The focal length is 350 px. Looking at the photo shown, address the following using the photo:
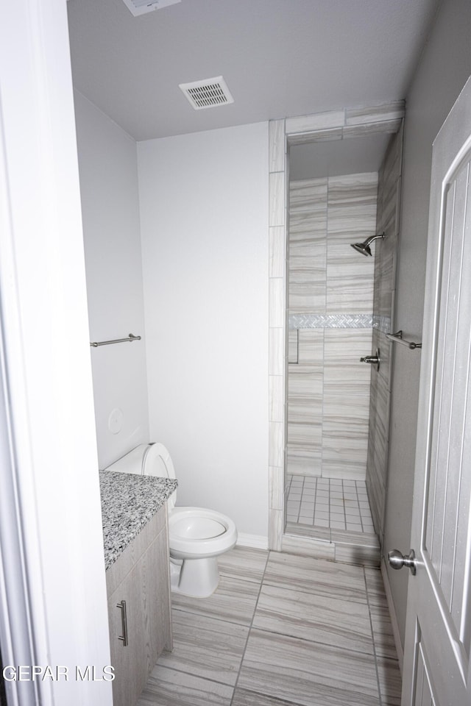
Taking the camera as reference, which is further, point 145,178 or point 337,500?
point 337,500

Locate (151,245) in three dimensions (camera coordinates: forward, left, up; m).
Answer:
(2.25, 0.53, 0.69)

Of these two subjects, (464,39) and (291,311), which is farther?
(291,311)

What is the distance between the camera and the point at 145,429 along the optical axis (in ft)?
7.73

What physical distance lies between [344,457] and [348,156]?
2.39 meters

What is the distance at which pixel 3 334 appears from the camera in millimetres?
500

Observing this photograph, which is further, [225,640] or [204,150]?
[204,150]

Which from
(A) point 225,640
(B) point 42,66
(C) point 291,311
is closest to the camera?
(B) point 42,66

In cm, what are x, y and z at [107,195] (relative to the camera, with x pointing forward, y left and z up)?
(191, 69, 85)

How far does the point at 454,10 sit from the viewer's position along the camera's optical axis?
42.0 inches

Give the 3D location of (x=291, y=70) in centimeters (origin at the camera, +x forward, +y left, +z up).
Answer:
(156, -25, 125)

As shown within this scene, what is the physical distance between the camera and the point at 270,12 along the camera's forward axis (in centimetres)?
125

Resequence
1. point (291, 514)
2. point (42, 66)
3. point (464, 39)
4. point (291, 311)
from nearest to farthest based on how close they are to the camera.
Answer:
point (42, 66)
point (464, 39)
point (291, 514)
point (291, 311)

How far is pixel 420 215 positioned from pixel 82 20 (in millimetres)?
1442

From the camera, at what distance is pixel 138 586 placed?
49.9 inches

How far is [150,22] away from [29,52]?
1.11m

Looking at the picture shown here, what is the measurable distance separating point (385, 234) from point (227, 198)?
3.44 ft

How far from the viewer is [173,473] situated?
2166mm

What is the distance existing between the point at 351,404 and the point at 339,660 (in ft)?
6.02

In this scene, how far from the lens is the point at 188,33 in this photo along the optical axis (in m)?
1.33

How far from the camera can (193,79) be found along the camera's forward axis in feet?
5.27

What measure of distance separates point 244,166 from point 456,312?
5.68 feet

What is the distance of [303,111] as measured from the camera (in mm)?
1885
